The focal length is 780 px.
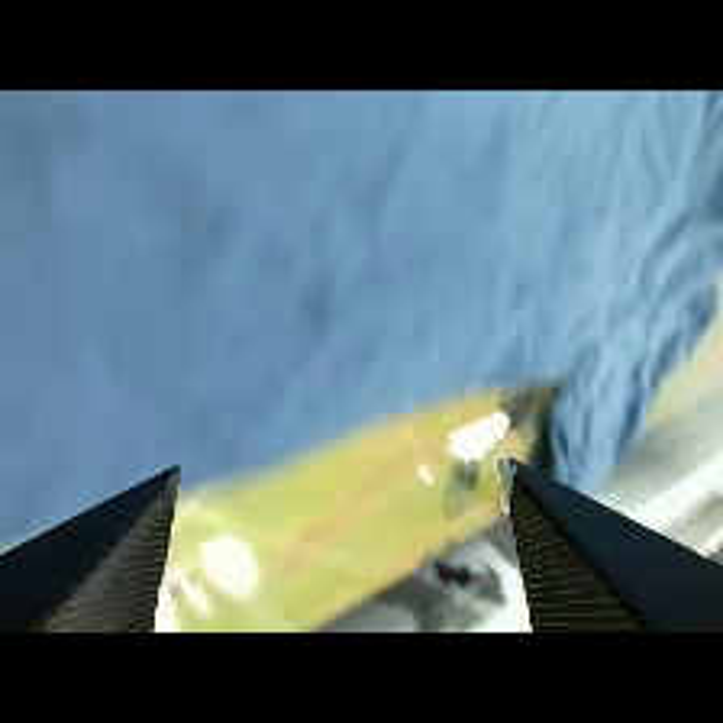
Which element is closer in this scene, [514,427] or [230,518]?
[230,518]

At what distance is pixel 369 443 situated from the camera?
1.389 ft

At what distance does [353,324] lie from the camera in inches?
15.04

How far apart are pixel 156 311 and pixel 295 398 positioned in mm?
91

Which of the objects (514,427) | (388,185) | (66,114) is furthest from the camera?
(514,427)

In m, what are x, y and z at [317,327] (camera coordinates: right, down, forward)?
(-0.009, -0.022, 0.368)

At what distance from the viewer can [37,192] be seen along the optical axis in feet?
0.864

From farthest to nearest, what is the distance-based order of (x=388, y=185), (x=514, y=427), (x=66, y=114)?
1. (x=514, y=427)
2. (x=388, y=185)
3. (x=66, y=114)

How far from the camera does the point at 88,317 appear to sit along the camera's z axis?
11.48 inches

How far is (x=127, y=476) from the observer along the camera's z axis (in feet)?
1.076

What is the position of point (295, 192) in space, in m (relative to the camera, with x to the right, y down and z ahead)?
(-0.018, -0.078, 0.332)

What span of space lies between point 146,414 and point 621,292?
365 millimetres

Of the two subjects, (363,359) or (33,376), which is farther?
(363,359)

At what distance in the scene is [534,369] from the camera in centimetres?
50.7

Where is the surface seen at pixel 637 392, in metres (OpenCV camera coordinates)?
(0.241, 0.015, 0.621)

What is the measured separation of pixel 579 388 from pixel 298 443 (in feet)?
0.843

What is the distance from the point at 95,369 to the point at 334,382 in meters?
0.127

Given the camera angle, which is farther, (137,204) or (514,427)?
(514,427)

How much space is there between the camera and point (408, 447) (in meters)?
0.448

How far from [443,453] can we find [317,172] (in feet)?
0.678

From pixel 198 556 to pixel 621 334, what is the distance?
357mm

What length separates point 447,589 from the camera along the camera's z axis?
21.15 inches

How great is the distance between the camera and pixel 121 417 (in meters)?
0.316
